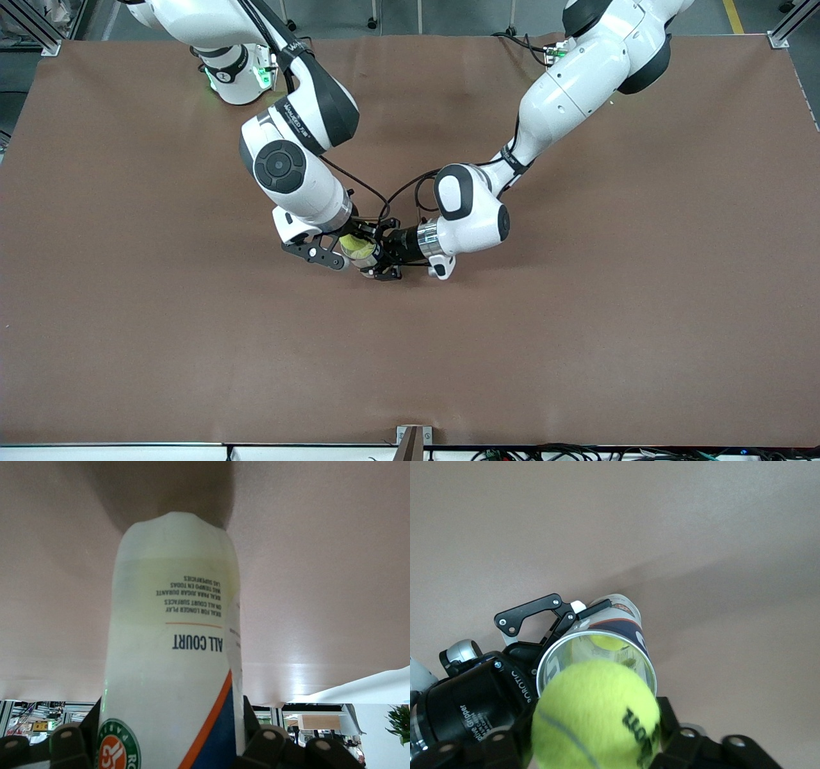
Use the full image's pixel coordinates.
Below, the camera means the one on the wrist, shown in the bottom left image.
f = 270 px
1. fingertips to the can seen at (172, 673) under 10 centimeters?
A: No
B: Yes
B
